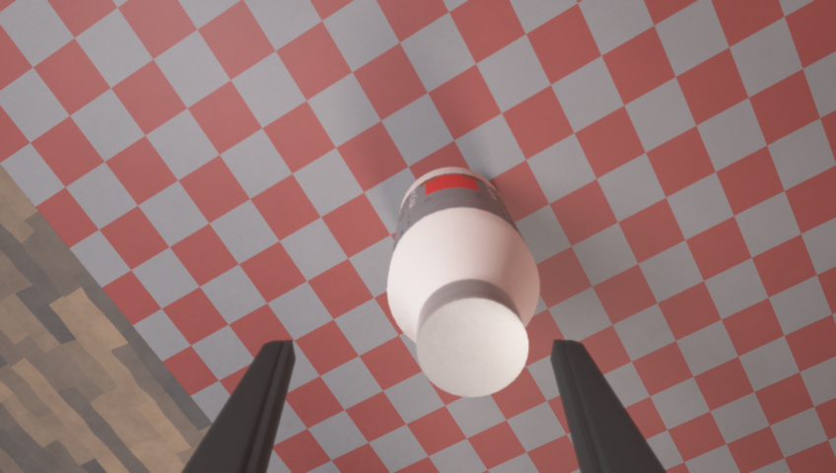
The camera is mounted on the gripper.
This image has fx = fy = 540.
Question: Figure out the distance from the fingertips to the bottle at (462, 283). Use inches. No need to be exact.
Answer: 1

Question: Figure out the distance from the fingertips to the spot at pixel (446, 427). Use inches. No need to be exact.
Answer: 7

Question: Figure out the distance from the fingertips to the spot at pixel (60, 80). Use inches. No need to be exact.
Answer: 9

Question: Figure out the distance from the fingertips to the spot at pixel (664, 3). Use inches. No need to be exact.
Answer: 8

